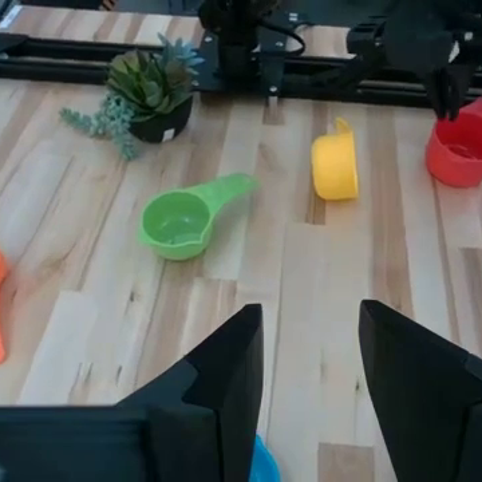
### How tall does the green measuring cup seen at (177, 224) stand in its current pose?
I'd say 0.040 metres.

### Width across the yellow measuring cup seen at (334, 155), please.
0.046 metres, roughly.

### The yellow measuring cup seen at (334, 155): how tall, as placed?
I'd say 0.071 metres.

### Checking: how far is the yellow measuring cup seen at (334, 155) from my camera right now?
It's about 0.463 metres away.

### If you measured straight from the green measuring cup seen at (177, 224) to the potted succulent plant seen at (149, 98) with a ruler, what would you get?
0.145 metres or so.

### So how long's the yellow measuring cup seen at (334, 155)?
Probably 0.072 metres.

